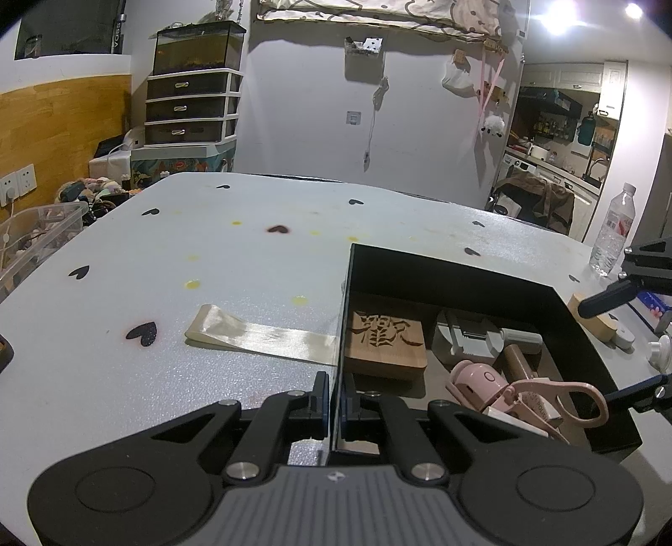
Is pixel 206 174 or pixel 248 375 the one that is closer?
pixel 248 375

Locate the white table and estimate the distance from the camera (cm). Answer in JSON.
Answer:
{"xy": [168, 294], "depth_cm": 26.7}

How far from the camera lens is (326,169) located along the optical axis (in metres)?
1.206

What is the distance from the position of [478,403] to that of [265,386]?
15.0 centimetres

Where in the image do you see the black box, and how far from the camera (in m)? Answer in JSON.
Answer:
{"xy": [453, 272], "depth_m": 0.247}

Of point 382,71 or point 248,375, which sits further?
point 382,71

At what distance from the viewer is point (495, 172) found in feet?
3.845

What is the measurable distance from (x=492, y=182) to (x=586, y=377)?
128.3cm

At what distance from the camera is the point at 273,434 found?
7.3cm

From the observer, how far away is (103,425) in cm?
15.0

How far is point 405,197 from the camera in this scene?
0.623 meters

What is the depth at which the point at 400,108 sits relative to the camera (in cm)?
104.8

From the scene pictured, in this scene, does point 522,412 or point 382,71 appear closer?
point 522,412

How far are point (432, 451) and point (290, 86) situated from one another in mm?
1313

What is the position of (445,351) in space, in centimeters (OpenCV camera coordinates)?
(8.7, 3.6, 23.7)

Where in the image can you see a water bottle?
[612,229]

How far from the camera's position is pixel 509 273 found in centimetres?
41.4

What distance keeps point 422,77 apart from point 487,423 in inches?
51.83

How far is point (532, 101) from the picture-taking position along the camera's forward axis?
225.8cm

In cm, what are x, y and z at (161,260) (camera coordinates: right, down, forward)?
(-19.6, -5.2, 31.2)
